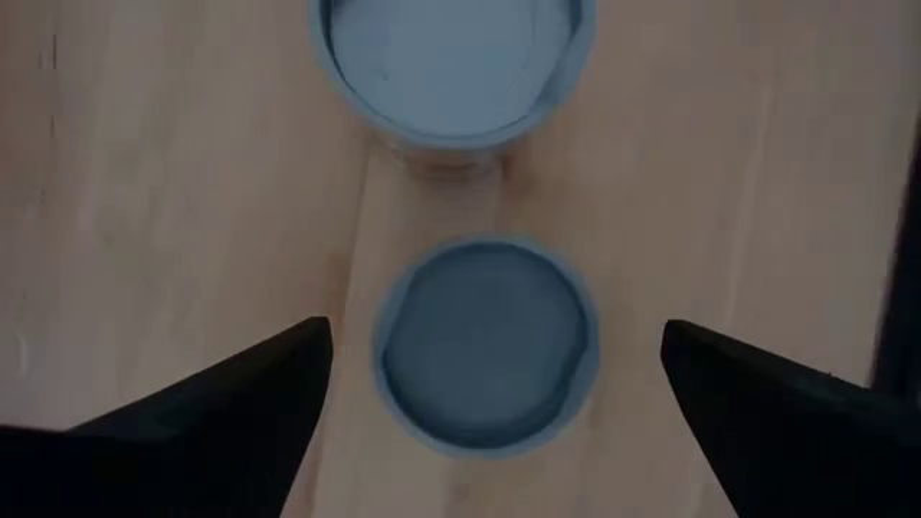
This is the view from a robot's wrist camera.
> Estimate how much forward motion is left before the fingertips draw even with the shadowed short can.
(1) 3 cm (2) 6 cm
(1) 3 cm
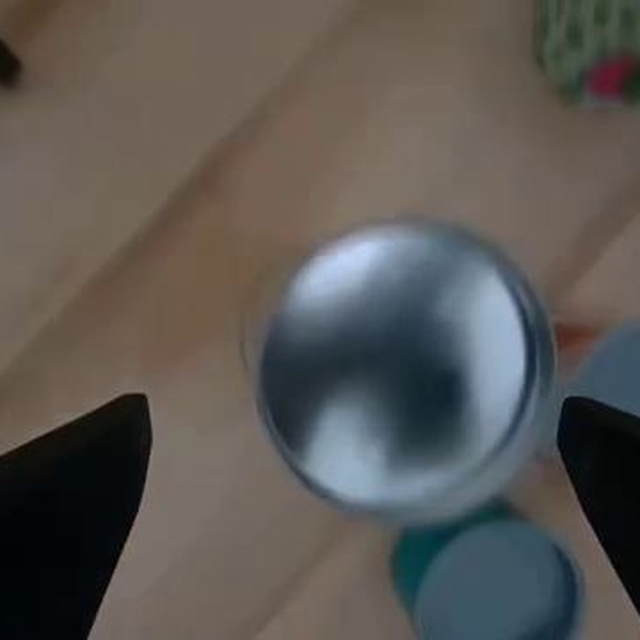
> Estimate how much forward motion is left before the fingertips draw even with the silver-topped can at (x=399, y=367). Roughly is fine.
2 cm
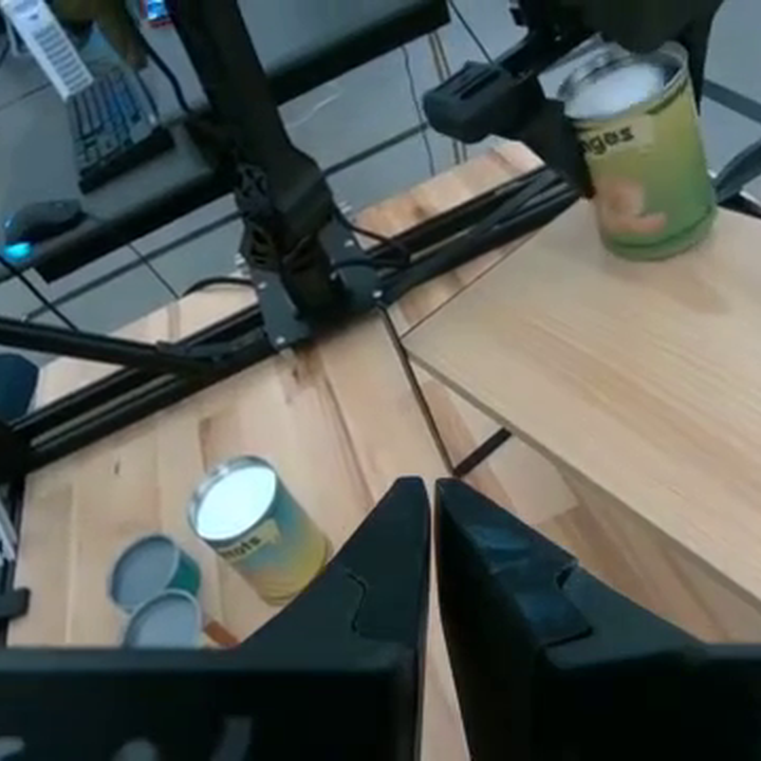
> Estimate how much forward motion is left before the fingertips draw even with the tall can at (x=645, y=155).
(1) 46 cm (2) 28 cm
(2) 28 cm
